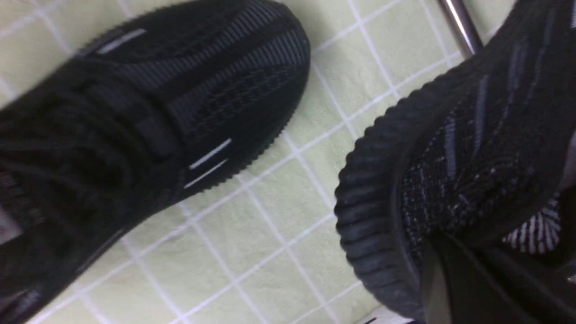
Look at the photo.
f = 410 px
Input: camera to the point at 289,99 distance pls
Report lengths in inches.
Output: 8.9 in
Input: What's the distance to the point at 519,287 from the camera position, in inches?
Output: 3.2 in
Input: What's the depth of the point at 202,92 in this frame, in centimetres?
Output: 19.1 cm
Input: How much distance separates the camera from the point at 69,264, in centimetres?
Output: 16.4 cm
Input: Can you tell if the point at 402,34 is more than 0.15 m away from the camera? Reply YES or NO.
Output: YES
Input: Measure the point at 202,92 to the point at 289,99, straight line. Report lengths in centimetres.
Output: 5.3 cm
